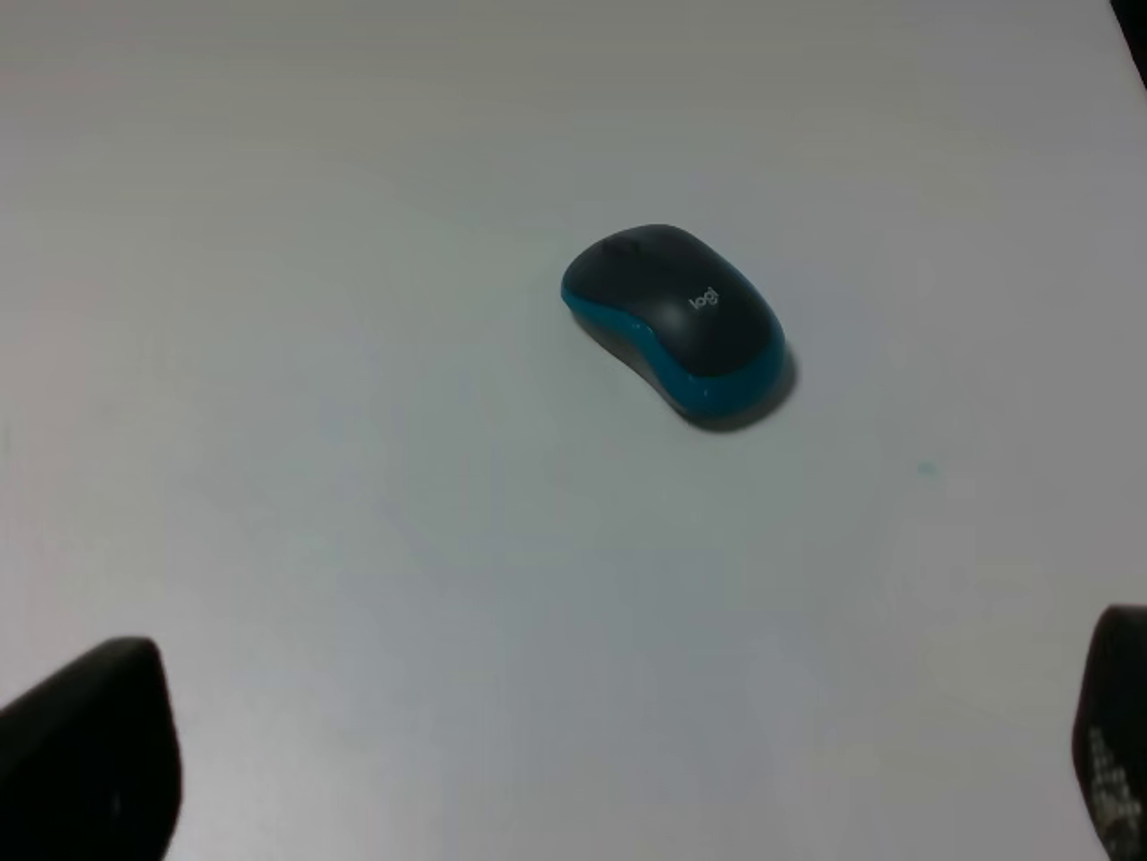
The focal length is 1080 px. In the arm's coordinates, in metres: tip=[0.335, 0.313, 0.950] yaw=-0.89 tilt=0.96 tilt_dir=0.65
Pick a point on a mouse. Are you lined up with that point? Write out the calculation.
Mouse: pixel (681, 321)
Spot straight below the gripper: below the image
Gap right in the image: about 0.042 m
Gap up in the image: about 0.201 m
Image right, in the arm's axes = (cos(yaw), sin(yaw)) = (cos(-0.89), sin(-0.89)) = (0.629, -0.777)
Image up, in the arm's axes = (-sin(yaw), cos(yaw)) = (0.777, 0.629)
Move = gap right * image right + gap up * image up = 0.042 * (0.629, -0.777) + 0.201 * (0.777, 0.629) = (0.183, 0.094) m
Goal = tip + move = (0.335, 0.313) + (0.183, 0.094) = (0.518, 0.407) m
Distance to move = sqrt(0.183^2 + 0.094^2) = 0.206 m
Lined up (within 0.02 m)? 0.206 >= 0.02, so no
